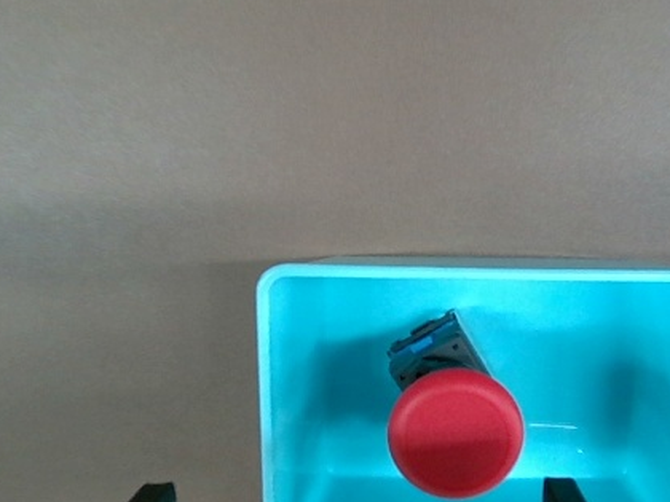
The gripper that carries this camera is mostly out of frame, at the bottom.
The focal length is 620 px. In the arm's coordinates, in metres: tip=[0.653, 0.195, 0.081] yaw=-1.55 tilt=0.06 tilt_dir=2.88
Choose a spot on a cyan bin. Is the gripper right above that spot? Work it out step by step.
Cyan bin: at (509, 290)
Going straight down, the gripper lands at: (380, 382)
Offset right in the image ≈ 0.052 m
Offset up in the image ≈ 0.037 m
Image right, in the arm's axes = (cos(yaw), sin(yaw)) = (cos(-1.55), sin(-1.55)) = (0.021, -1.000)
Image up, in the arm's axes = (-sin(yaw), cos(yaw)) = (1.000, 0.021)
Move = offset right × image right + offset up × image up = 0.052 × (0.021, -1.000) + 0.037 × (1.000, 0.021) = (0.038, -0.051) m
Target = tip + move = (0.653, 0.195) + (0.038, -0.051) = (0.691, 0.144) m
Distance to move = √(0.038² + (-0.051)²) = 0.064 m
Lined up (within 0.02 m)? 0.064 ≥ 0.02, so no
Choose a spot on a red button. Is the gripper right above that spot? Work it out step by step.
Red button: at (457, 431)
Going straight down, the gripper lands at: (380, 382)
Offset right in the image ≈ 0.025 m
Offset up in the image ≈ 0.014 m (measured in the arm's xy plane; from this camera angle, the point appears below the landing spot)
Image right, in the arm's axes = (cos(yaw), sin(yaw)) = (cos(-1.55), sin(-1.55)) = (0.021, -1.000)
Image up, in the arm's axes = (-sin(yaw), cos(yaw)) = (1.000, 0.021)
Move = offset right × image right + offset up × image up = 0.025 × (0.021, -1.000) + 0.014 × (1.000, 0.021) = (0.015, -0.025) m
Target = tip + move = (0.653, 0.195) + (0.015, -0.025) = (0.668, 0.170) m
Distance to move = √(0.015² + (-0.025)²) = 0.029 m
Lined up (within 0.02 m)? 0.029 ≥ 0.02, so no
